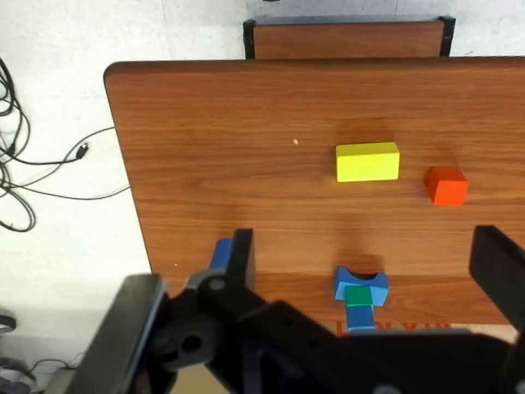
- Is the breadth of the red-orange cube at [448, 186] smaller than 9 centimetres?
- Yes
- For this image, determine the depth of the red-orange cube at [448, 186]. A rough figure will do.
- 40 centimetres
